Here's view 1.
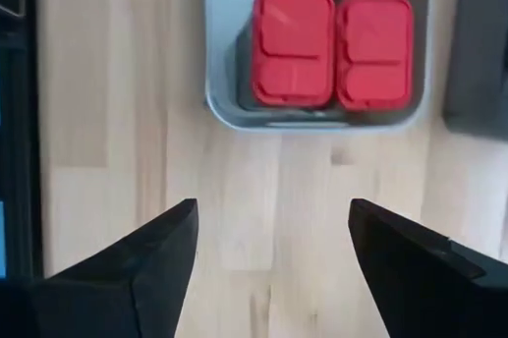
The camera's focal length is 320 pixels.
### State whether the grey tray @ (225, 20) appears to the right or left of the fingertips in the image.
left

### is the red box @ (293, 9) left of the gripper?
no

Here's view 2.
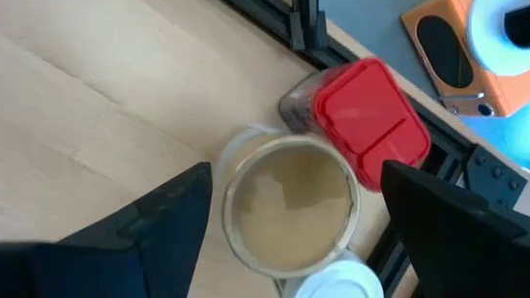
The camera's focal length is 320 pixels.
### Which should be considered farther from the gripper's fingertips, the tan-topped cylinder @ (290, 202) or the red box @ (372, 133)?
the red box

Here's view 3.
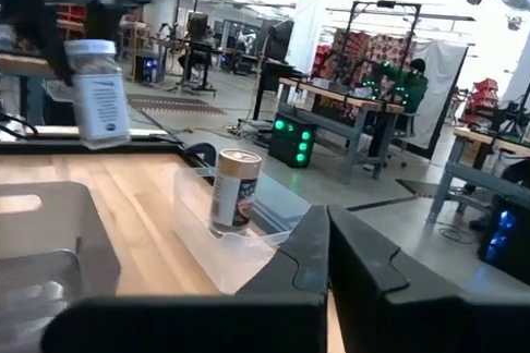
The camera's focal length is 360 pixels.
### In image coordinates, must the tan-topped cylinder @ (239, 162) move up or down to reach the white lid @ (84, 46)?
up

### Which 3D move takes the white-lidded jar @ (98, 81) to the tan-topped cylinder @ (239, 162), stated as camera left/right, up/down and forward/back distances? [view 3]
right by 13.1 centimetres, down by 8.4 centimetres, forward by 11.0 centimetres

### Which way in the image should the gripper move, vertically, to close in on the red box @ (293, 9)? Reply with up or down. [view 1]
up

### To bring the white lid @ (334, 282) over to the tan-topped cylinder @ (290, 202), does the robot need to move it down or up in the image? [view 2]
up

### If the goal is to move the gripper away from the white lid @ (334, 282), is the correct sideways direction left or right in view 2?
left

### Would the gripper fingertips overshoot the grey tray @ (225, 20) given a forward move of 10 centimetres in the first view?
no

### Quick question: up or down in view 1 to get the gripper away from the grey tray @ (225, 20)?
down

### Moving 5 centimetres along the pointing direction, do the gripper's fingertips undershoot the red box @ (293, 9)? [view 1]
yes

